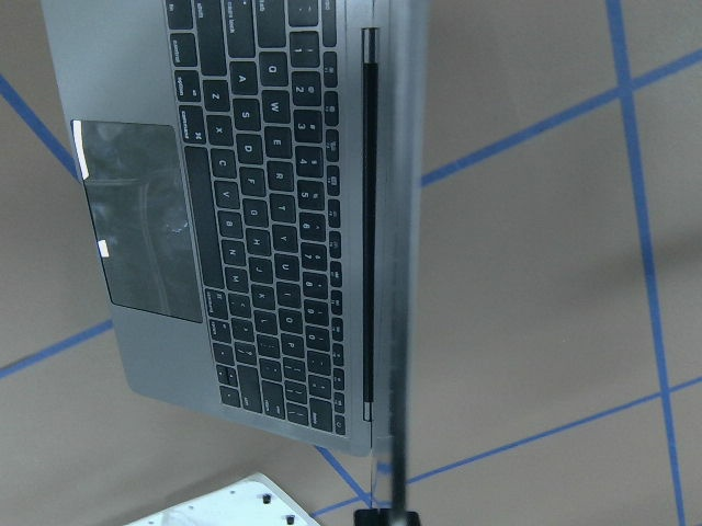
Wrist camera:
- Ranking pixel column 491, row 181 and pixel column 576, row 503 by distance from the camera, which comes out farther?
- pixel column 576, row 503
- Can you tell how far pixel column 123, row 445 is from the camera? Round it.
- 57 cm
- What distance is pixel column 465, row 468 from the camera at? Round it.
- 66 cm
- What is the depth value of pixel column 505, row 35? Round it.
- 36 cm
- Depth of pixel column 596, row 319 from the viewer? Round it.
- 52 cm
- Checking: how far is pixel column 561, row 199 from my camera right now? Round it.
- 44 cm
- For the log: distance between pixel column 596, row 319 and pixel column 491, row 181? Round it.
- 21 cm
